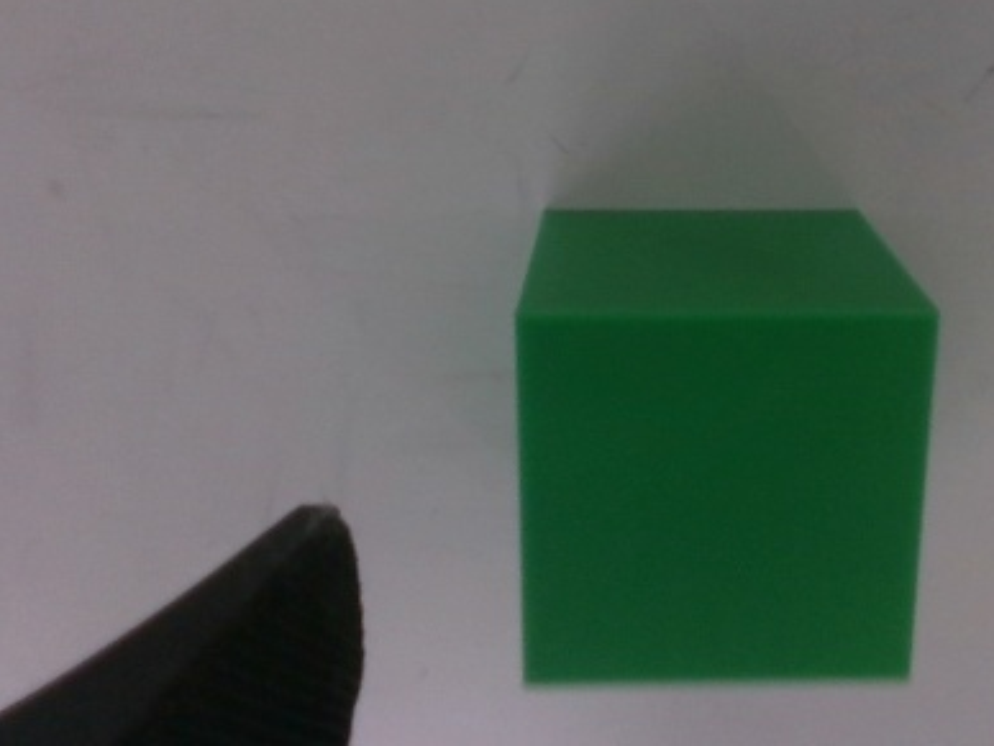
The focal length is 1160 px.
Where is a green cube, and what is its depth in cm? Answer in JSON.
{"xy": [723, 439], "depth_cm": 13.6}
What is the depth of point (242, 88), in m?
0.171
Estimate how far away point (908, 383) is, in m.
0.141
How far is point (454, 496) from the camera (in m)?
0.193
